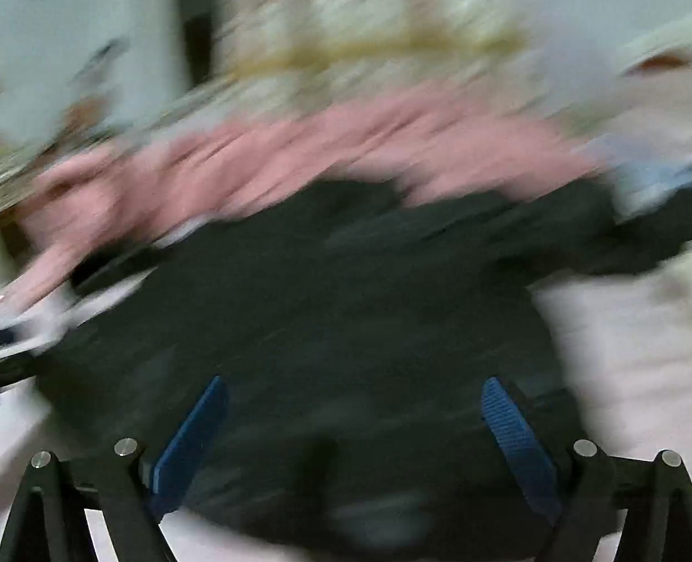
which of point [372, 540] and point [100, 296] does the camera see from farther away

point [100, 296]

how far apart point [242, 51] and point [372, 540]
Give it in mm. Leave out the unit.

1444

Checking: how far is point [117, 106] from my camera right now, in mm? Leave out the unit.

1418

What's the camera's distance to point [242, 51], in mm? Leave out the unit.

1067

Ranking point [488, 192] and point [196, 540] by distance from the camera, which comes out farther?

point [488, 192]

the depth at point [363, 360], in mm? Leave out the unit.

243

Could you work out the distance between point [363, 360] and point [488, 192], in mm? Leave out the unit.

298

